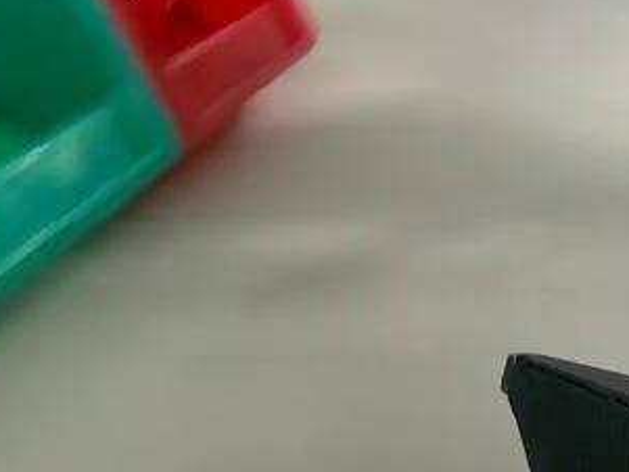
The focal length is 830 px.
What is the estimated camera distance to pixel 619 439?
0.082 meters

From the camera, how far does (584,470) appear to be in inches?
3.45

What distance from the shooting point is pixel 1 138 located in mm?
270

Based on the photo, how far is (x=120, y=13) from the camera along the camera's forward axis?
0.899 feet

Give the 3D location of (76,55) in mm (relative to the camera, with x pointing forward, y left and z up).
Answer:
(275, 80, 61)

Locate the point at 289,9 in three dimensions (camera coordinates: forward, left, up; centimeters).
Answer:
(36.6, 1.2, 9.7)

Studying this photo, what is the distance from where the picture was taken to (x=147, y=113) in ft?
0.892

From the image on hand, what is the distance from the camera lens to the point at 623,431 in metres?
0.081

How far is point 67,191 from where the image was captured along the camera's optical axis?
0.237 m

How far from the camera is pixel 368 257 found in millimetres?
279

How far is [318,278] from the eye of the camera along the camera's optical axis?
0.265 meters
